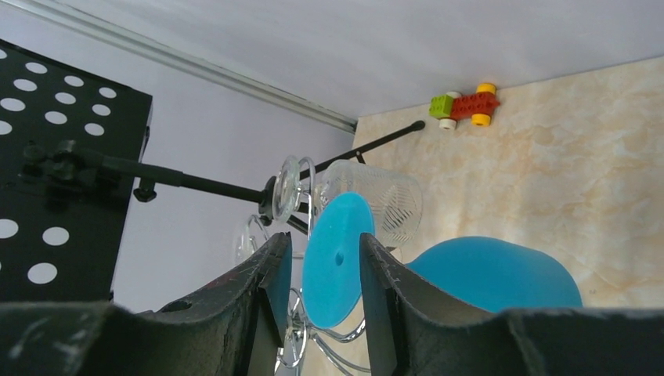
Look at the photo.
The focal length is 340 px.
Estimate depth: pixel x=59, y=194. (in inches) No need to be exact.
15 in
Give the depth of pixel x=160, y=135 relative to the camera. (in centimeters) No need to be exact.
68 cm
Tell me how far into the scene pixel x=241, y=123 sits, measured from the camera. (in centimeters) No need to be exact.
76 cm
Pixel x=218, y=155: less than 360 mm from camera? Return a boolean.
false
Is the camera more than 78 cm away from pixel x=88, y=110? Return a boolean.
false
